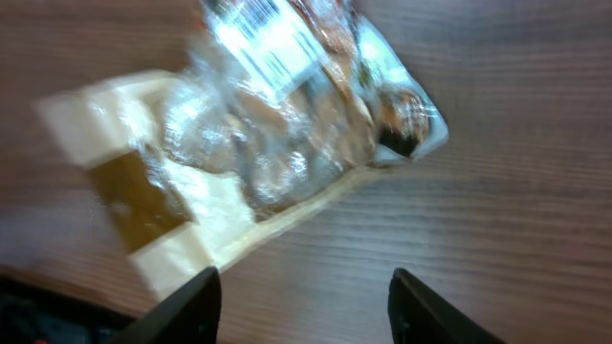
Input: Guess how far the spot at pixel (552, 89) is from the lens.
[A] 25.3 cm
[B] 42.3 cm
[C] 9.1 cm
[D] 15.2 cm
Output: D
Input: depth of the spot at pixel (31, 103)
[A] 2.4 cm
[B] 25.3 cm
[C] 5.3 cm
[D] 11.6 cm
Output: B
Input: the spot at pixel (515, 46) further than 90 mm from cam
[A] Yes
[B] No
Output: A
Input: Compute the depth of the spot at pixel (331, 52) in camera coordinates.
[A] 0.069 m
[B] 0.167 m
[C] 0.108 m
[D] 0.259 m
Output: B
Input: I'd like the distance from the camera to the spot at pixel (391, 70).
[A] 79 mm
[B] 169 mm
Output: B
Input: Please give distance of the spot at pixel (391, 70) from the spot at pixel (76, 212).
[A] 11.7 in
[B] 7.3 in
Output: A
